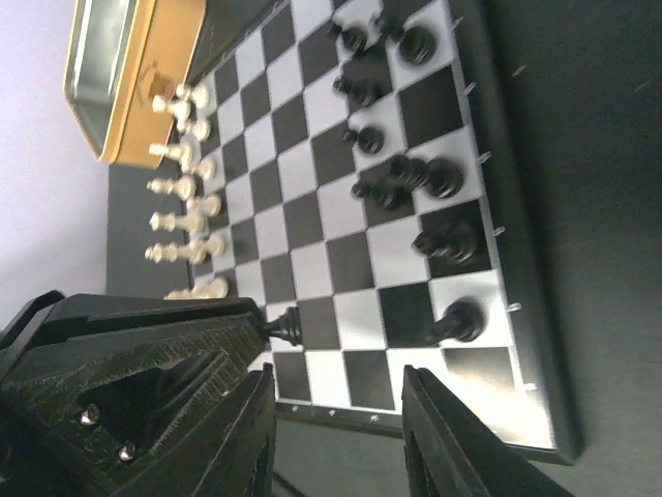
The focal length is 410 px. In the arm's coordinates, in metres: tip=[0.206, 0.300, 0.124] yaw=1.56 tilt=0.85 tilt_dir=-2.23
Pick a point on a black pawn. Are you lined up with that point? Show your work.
Black pawn: at (368, 139)
Going straight down, the gripper lands at: (497, 332)
Error right in the image ≈ -0.058 m
Error up in the image ≈ 0.090 m
Image right, in the arm's axes = (cos(yaw), sin(yaw)) = (cos(1.56), sin(1.56)) = (0.011, 1.000)
Image up, in the arm's axes = (-sin(yaw), cos(yaw)) = (-1.000, 0.011)
Move = error right * image right + error up * image up = -0.058 * (0.011, 1.000) + 0.090 * (-1.000, 0.011) = (-0.091, -0.057) m
Target = tip + move = (0.206, 0.300) + (-0.091, -0.057) = (0.115, 0.243) m
Length of the move = sqrt((-0.091)^2 + (-0.057)^2) = 0.107 m
Lined up (within 0.02 m)? 0.107 >= 0.02, so no
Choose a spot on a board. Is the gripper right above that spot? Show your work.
Board: at (313, 249)
Going straight down, the gripper lands at: (497, 332)
Error right in the image ≈ -0.108 m
Error up in the image ≈ 0.038 m
Image right, in the arm's axes = (cos(yaw), sin(yaw)) = (cos(1.56), sin(1.56)) = (0.011, 1.000)
Image up, in the arm's axes = (-sin(yaw), cos(yaw)) = (-1.000, 0.011)
Move = error right * image right + error up * image up = -0.108 * (0.011, 1.000) + 0.038 * (-1.000, 0.011) = (-0.039, -0.108) m
Target = tip + move = (0.206, 0.300) + (-0.039, -0.108) = (0.167, 0.192) m
Length of the move = sqrt((-0.039)^2 + (-0.108)^2) = 0.115 m
Lined up (within 0.02 m)? 0.115 >= 0.02, so no
